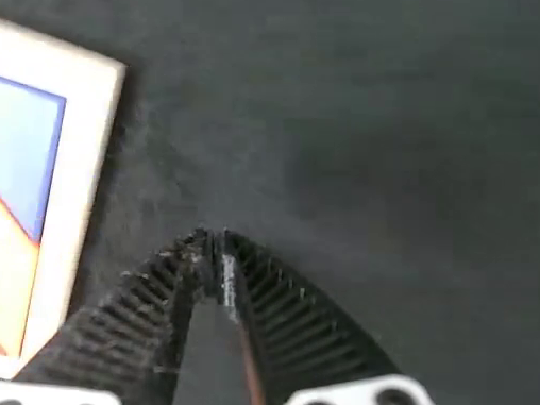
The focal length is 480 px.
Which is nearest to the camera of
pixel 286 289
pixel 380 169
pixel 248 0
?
pixel 286 289

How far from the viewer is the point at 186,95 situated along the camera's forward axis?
0.150 metres

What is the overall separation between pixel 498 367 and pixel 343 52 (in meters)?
0.142

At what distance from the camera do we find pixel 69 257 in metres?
0.171

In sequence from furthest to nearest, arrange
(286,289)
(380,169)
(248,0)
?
(380,169), (248,0), (286,289)

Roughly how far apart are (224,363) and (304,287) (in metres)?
0.105

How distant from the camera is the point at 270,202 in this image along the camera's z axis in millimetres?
166

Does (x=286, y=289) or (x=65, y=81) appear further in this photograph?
(x=65, y=81)

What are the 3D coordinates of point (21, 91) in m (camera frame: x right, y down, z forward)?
(-0.078, -0.035, 0.146)

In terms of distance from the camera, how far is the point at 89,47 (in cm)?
14.4

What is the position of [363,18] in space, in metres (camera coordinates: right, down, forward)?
(0.027, -0.054, 0.142)

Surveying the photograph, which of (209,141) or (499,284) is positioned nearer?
(209,141)

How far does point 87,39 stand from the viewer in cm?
14.3

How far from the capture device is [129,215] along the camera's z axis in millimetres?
166

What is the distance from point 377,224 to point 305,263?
29mm

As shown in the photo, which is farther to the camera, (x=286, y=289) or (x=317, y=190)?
(x=317, y=190)

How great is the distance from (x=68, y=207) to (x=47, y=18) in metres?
0.062

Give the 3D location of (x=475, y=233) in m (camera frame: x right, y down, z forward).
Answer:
(0.072, 0.011, 0.176)

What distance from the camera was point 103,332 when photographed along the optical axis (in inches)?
3.65

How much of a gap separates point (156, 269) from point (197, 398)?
0.114m

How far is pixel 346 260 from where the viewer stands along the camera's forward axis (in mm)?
177

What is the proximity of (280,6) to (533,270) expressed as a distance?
13.1cm

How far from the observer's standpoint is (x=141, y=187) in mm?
162
